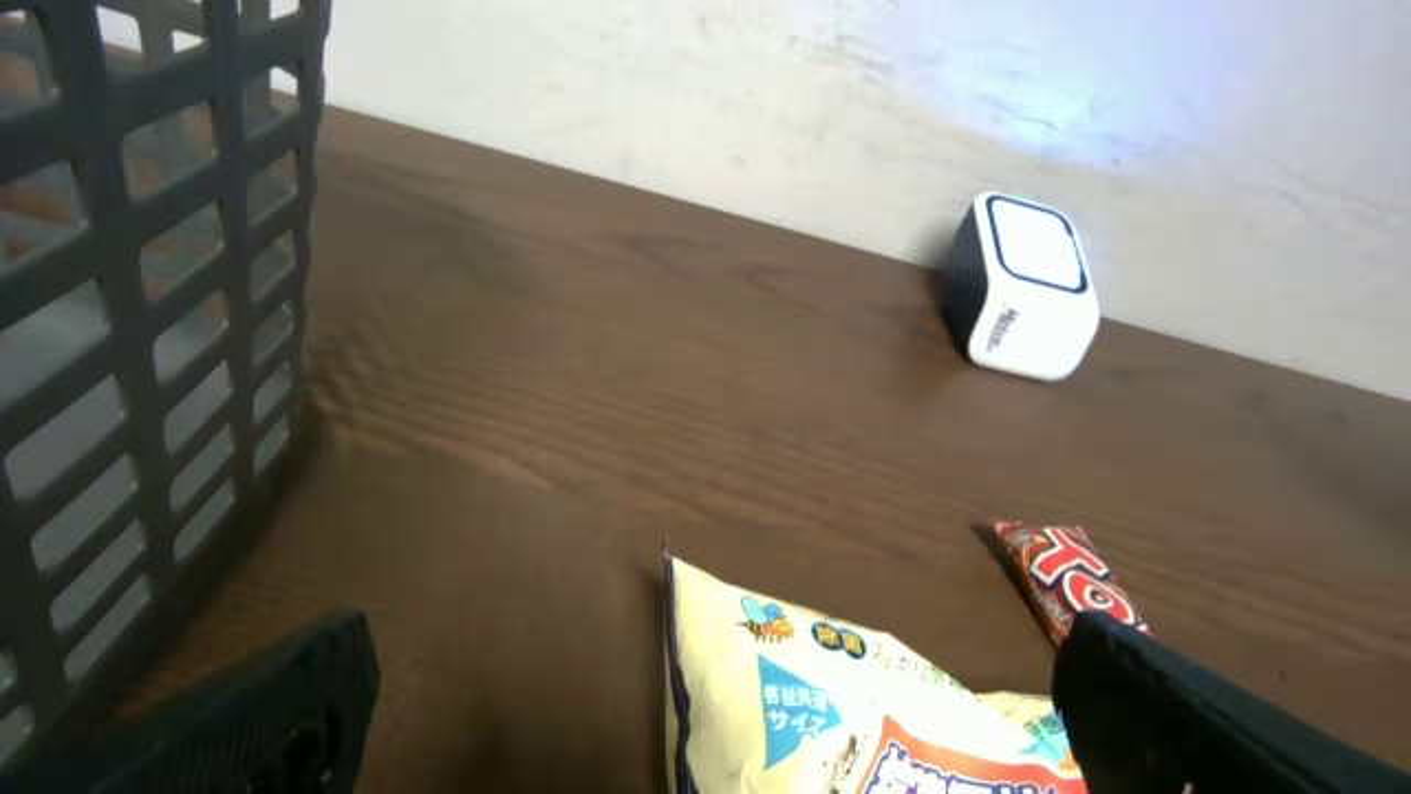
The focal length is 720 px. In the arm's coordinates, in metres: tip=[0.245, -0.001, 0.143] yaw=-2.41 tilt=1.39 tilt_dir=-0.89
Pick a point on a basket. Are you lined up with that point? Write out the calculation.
Basket: at (133, 309)
Spot straight below the gripper: below the picture
Error right in the picture: about -0.113 m
Error up in the picture: about 0.065 m
Picture right, in the arm's axes = (cos(yaw), sin(yaw)) = (cos(-2.41), sin(-2.41)) = (-0.744, -0.668)
Picture up, in the arm's axes = (-sin(yaw), cos(yaw)) = (0.668, -0.744)
Move = error right * picture right + error up * picture up = -0.113 * (-0.744, -0.668) + 0.065 * (0.668, -0.744) = (0.127, 0.027) m
New position = tip + move = (0.245, -0.001) + (0.127, 0.027) = (0.372, 0.026) m
Distance to move = sqrt(0.127^2 + 0.027^2) = 0.130 m
Lined up (within 0.02 m)? 0.130 >= 0.02, so no
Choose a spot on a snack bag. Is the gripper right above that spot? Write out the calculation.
Snack bag: at (858, 706)
Spot straight below the gripper: below the picture
Error right in the picture: about 0.071 m
Error up in the picture: about 0.056 m
Picture right, in the arm's axes = (cos(yaw), sin(yaw)) = (cos(-2.41), sin(-2.41)) = (-0.744, -0.668)
Picture up, in the arm's axes = (-sin(yaw), cos(yaw)) = (0.668, -0.744)
Move = error right * picture right + error up * picture up = 0.071 * (-0.744, -0.668) + 0.056 * (0.668, -0.744) = (-0.015, -0.089) m
New position = tip + move = (0.245, -0.001) + (-0.015, -0.089) = (0.230, -0.090) m
Distance to move = sqrt((-0.015)^2 + (-0.089)^2) = 0.090 m
Lined up (within 0.02 m)? 0.090 >= 0.02, so no
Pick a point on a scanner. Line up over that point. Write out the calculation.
Scanner: at (1030, 285)
Spot straight below the gripper: below the picture
Error right in the picture: about 0.240 m
Error up in the picture: about 0.371 m
Picture right, in the arm's axes = (cos(yaw), sin(yaw)) = (cos(-2.41), sin(-2.41)) = (-0.744, -0.668)
Picture up, in the arm's axes = (-sin(yaw), cos(yaw)) = (0.668, -0.744)
Move = error right * picture right + error up * picture up = 0.240 * (-0.744, -0.668) + 0.371 * (0.668, -0.744) = (0.069, -0.436) m
New position = tip + move = (0.245, -0.001) + (0.069, -0.436) = (0.314, -0.437) m
Distance to move = sqrt(0.069^2 + (-0.436)^2) = 0.441 m
Lined up already (within 0.02 m)? 0.441 >= 0.02, so no
